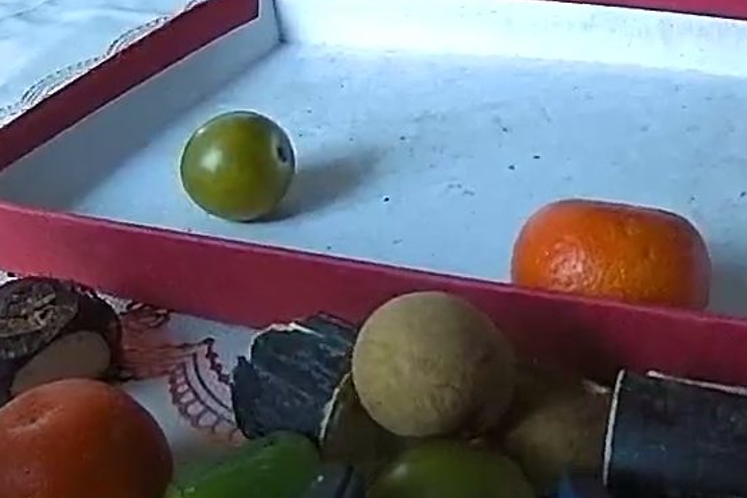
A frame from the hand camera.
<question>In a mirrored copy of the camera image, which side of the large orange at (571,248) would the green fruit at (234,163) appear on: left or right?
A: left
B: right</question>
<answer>B</answer>
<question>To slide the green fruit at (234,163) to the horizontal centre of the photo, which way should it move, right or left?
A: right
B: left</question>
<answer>A</answer>
